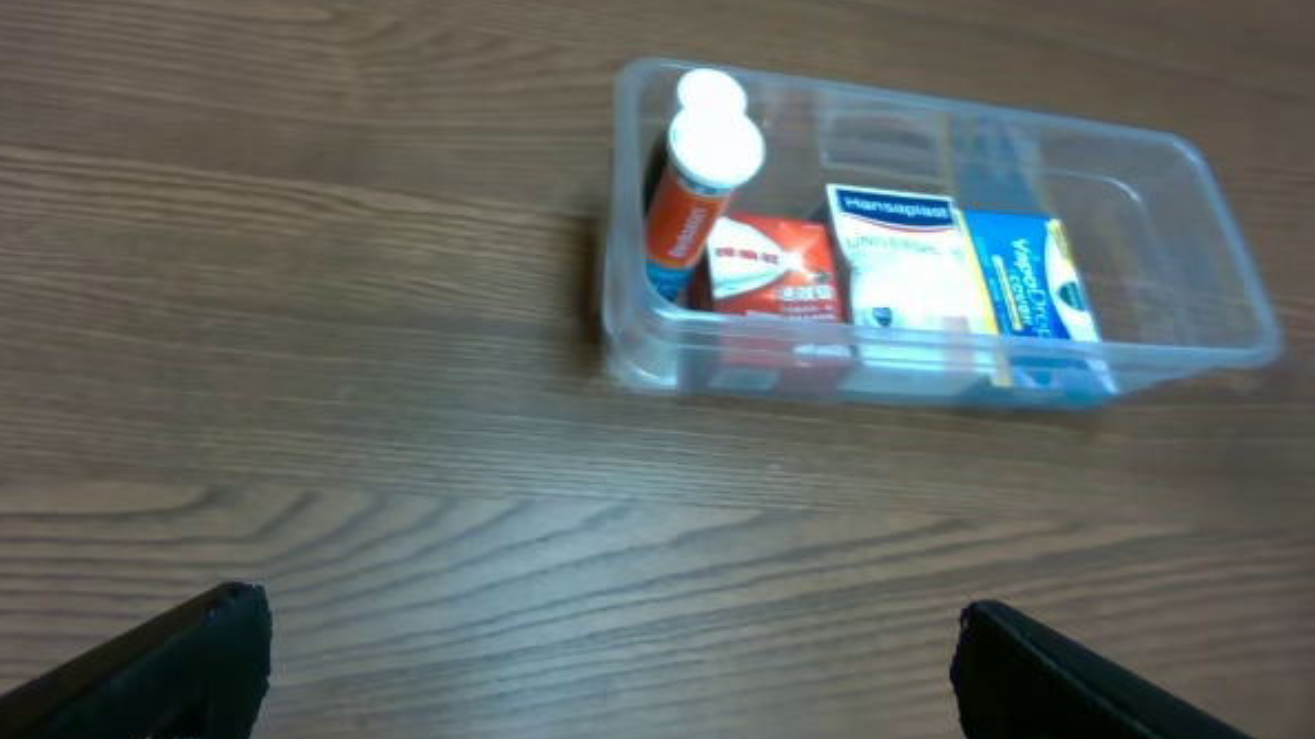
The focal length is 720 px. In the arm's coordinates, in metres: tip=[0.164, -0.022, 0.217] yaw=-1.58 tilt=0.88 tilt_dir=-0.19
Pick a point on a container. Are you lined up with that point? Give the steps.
Container: pixel (1110, 178)
Going straight down, the gripper lands at: (482, 662)
Gap right in the picture ≈ 0.319 m
Gap up in the picture ≈ 0.252 m
Picture right, in the arm's axes = (cos(yaw), sin(yaw)) = (cos(-1.58), sin(-1.58)) = (-0.009, -1.000)
Picture up, in the arm's axes = (-sin(yaw), cos(yaw)) = (1.000, -0.009)
Move = gap right · picture right + gap up · picture up = 0.319 · (-0.009, -1.000) + 0.252 · (1.000, -0.009) = (0.249, -0.321) m
Goal = tip + move = (0.164, -0.022) + (0.249, -0.321) = (0.413, -0.343) m
Length of the move = √(0.249² + (-0.321)²) = 0.406 m
Lined up (within 0.02 m)? 0.406 ≥ 0.02, so no
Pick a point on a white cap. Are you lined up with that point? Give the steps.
White cap: pixel (702, 85)
Going straight down, the gripper lands at: (482, 662)
Gap right in the picture ≈ 0.064 m
Gap up in the picture ≈ 0.219 m
Picture right, in the arm's axes = (cos(yaw), sin(yaw)) = (cos(-1.58), sin(-1.58)) = (-0.009, -1.000)
Picture up, in the arm's axes = (-sin(yaw), cos(yaw)) = (1.000, -0.009)
Move = gap right · picture right + gap up · picture up = 0.064 · (-0.009, -1.000) + 0.219 · (1.000, -0.009) = (0.218, -0.066) m
Goal = tip + move = (0.164, -0.022) + (0.218, -0.066) = (0.382, -0.088) m
Length of the move = √(0.218² + (-0.066)²) = 0.228 m
Lined up (within 0.02 m)? 0.228 ≥ 0.02, so no
